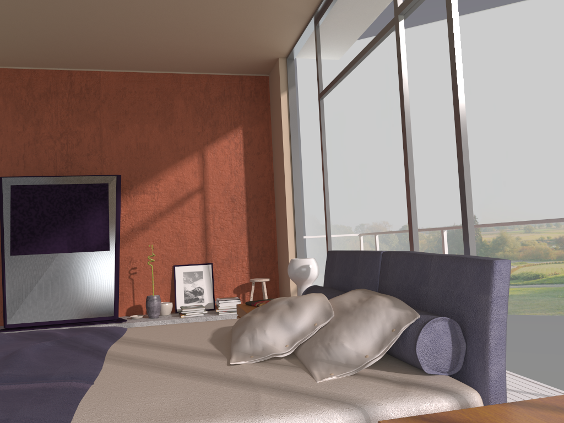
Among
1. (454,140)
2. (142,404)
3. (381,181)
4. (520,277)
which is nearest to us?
(142,404)

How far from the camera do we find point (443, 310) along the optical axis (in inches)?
69.9

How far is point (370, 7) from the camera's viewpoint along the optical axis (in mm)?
4535

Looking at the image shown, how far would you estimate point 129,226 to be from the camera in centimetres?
569

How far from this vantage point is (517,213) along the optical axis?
19.7 metres

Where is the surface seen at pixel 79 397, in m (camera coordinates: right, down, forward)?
(-0.63, 0.58, 1.53)

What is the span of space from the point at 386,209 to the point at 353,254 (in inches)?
784

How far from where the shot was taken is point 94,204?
5232mm

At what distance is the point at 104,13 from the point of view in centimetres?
439

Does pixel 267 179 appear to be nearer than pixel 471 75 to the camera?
Yes

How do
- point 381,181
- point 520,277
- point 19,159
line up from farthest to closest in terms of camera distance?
point 381,181 → point 520,277 → point 19,159

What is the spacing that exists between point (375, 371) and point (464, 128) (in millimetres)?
1394

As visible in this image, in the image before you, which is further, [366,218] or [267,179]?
[366,218]

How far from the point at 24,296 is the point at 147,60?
2852 millimetres

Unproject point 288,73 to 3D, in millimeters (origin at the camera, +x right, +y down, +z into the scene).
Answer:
(79, -1591, 5631)

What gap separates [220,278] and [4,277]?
7.44 ft

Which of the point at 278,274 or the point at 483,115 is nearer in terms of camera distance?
the point at 278,274

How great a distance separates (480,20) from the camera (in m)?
20.6

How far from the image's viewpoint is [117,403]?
4.76 feet

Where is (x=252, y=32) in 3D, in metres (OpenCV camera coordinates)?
(-0.30, -1.81, 4.95)

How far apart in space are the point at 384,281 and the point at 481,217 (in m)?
19.7

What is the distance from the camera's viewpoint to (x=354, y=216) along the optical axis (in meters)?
22.8

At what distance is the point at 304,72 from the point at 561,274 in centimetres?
1445
